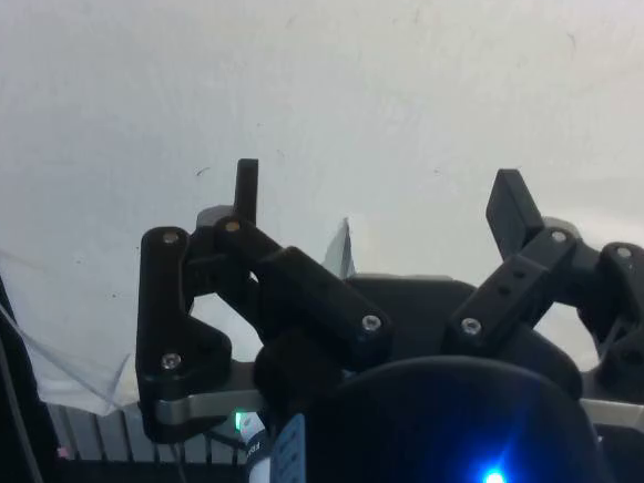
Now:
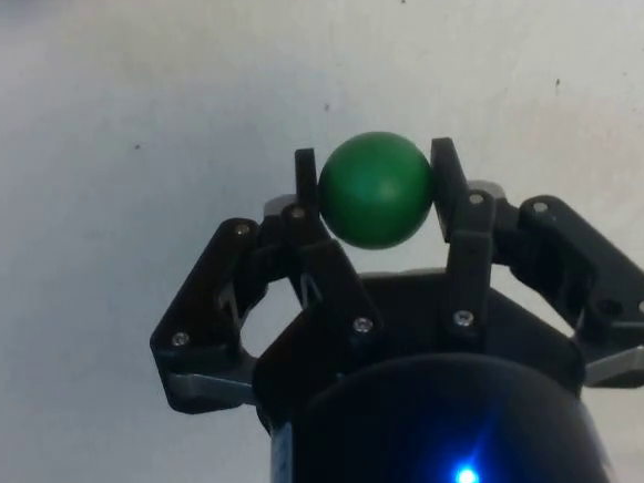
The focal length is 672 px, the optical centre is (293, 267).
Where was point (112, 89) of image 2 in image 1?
out of view
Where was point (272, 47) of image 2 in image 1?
out of view
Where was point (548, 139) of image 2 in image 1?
out of view
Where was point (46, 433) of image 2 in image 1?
[39, 188]
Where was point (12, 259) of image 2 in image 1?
[17, 25]
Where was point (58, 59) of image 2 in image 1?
out of view
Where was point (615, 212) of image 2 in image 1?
[496, 12]
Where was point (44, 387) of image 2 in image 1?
[40, 145]
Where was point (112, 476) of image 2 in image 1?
[94, 230]
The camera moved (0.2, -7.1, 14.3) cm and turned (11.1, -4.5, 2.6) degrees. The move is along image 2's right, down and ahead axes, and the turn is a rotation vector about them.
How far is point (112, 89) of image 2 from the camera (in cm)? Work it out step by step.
Same point in image 1: out of view, so can't triangulate
Estimated depth ≈ 38.1 cm
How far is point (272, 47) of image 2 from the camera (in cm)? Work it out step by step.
Same point in image 1: out of view, so can't triangulate
Estimated depth ≈ 36.3 cm
